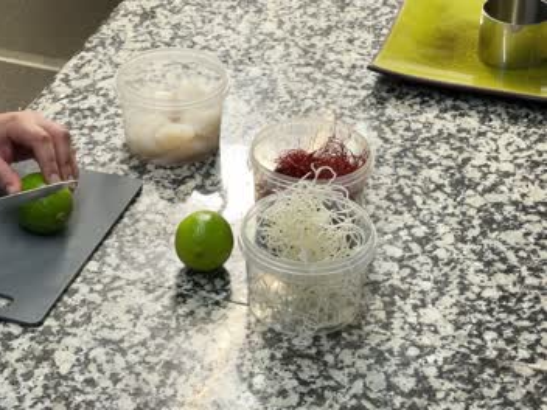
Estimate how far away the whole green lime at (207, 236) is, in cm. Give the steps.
Edge pixels: (203, 209), (203, 271)
Real span ~ 5.7 cm
Span in pixels = 271 - 209 = 62 px
Focal length ~ 930 px
Depth = focal length * real span / span in pixels = 930 * 5.7 / 62 = 85.5 cm
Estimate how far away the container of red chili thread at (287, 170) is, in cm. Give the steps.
Edge pixels: (249, 159), (373, 159)
Real span ~ 12.6 cm
Span in pixels = 373 - 249 = 124 px
Depth = focal length * real span / span in pixels = 930 * 12.6 / 124 = 94.5 cm
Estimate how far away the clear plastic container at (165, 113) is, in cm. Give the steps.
Edge pixels: (172, 47), (172, 163)
Real span ~ 12.8 cm
Span in pixels = 163 - 47 = 116 px
Depth = focal length * real span / span in pixels = 930 * 12.8 / 116 = 102.6 cm
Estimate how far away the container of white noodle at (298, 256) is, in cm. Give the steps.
Edge pixels: (307, 179), (307, 333)
Real span ~ 13.2 cm
Span in pixels = 333 - 179 = 154 px
Depth = focal length * real span / span in pixels = 930 * 13.2 / 154 = 79.7 cm
